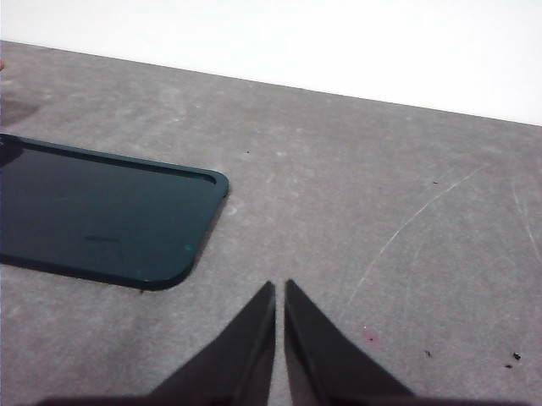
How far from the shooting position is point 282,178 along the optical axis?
0.420 meters

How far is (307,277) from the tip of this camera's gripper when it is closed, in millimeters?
177

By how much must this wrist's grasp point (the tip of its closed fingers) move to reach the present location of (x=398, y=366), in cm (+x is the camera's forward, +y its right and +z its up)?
(11.7, 7.5, -7.4)

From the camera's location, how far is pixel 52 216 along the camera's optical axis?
1.032 ft

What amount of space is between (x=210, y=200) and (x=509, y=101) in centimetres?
55.2

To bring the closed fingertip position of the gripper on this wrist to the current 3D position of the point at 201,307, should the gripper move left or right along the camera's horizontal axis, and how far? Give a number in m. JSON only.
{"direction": "left", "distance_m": 0.053}

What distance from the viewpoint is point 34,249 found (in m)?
0.281

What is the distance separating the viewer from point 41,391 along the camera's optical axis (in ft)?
0.660

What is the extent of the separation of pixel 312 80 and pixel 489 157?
30.9 centimetres

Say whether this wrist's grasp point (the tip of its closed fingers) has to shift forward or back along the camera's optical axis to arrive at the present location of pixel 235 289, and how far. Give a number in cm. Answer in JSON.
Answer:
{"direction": "forward", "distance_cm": 15.4}

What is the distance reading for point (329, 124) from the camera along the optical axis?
1.864ft

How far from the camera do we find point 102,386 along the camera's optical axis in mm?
208

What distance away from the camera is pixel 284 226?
348mm

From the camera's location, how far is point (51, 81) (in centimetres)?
57.2

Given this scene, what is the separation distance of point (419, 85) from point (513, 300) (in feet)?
1.449

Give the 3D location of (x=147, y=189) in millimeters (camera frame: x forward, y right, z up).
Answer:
(366, -124, 12)

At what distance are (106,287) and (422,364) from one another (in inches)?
8.50

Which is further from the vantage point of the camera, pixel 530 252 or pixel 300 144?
pixel 300 144

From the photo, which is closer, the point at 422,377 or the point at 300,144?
the point at 422,377

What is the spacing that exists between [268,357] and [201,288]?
183 millimetres

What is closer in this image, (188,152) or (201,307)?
(201,307)

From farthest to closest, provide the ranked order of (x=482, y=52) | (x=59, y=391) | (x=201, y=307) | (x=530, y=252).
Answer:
1. (x=482, y=52)
2. (x=530, y=252)
3. (x=201, y=307)
4. (x=59, y=391)

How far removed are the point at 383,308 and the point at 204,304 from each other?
129 millimetres

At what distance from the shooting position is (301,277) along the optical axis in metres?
0.296

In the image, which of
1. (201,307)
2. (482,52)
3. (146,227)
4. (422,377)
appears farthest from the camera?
(482,52)

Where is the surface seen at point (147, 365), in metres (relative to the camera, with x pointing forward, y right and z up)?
(0.221, -0.075, -0.095)

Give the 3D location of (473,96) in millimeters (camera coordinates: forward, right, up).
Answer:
(641, 327, 176)
